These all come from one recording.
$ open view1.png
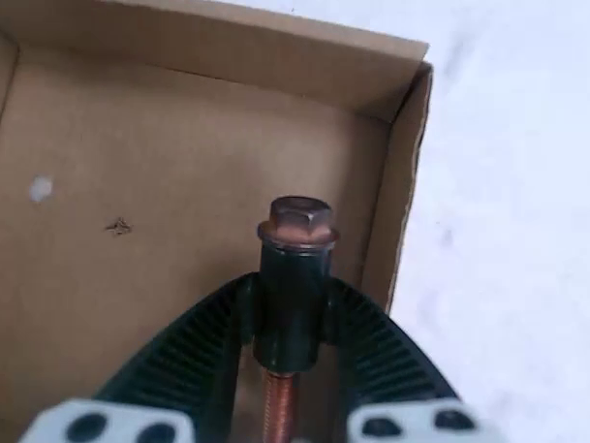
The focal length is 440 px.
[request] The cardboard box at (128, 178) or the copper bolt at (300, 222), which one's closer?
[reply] In the depth comparison of the copper bolt at (300, 222) and the cardboard box at (128, 178), the closer one is the copper bolt.
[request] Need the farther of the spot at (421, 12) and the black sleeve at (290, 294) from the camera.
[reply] In terms of distance to the camera, between the spot at (421, 12) and the black sleeve at (290, 294) the larger belongs to the spot at (421, 12).
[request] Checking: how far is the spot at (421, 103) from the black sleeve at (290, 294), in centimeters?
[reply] The distance from the spot at (421, 103) to the black sleeve at (290, 294) is 7.1 cm.
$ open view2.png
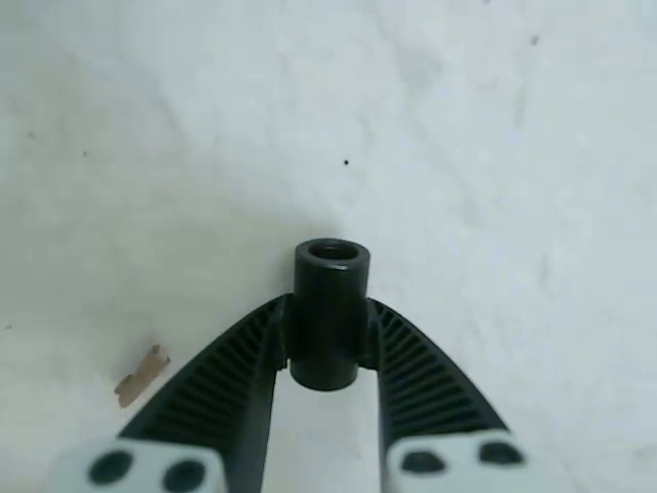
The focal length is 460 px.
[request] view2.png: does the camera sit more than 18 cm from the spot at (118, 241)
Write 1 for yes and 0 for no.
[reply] 0
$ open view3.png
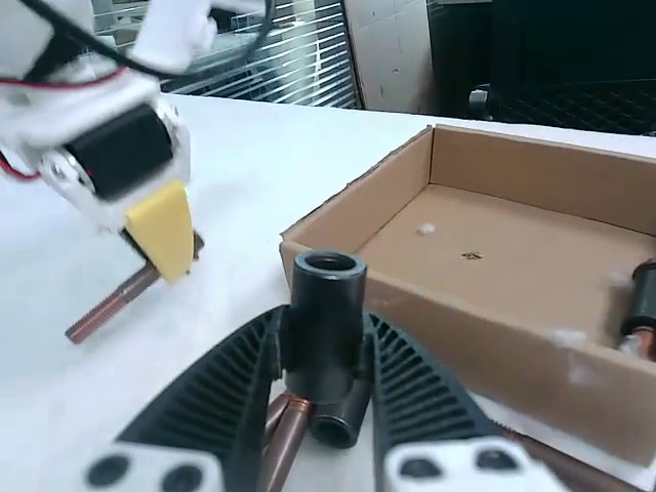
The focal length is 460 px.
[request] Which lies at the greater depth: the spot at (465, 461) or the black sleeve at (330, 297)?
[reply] Between the spot at (465, 461) and the black sleeve at (330, 297), the object deeper in the scene is the black sleeve at (330, 297).
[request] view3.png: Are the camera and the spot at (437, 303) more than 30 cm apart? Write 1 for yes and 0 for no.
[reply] 0
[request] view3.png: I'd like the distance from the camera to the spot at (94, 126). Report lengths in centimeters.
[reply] In camera coordinates, the spot at (94, 126) has a depth of 17.2 cm.
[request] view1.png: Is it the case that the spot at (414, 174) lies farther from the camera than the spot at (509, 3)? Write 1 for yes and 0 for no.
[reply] 0
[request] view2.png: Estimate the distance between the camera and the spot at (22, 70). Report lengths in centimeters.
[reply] The spot at (22, 70) lies at roughly 10.9 cm from the camera.
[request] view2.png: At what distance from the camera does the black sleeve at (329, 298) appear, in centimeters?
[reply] The distance from the camera to the black sleeve at (329, 298) is 11.2 cm.
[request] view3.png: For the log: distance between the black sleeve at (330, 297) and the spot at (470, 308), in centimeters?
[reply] The direct distance between the black sleeve at (330, 297) and the spot at (470, 308) works out to 7.8 cm.
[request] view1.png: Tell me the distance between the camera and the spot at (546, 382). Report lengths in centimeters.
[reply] The camera sees the spot at (546, 382) at a depth of 16.0 cm.
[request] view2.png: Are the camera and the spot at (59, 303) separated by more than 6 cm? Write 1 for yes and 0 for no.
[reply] 1
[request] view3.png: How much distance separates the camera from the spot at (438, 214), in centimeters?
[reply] The distance between the lens and the spot at (438, 214) is 29.3 cm.
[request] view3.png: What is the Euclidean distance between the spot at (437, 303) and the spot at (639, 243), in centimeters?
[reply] Going straight from the spot at (437, 303) to the spot at (639, 243) covers 14.9 cm.
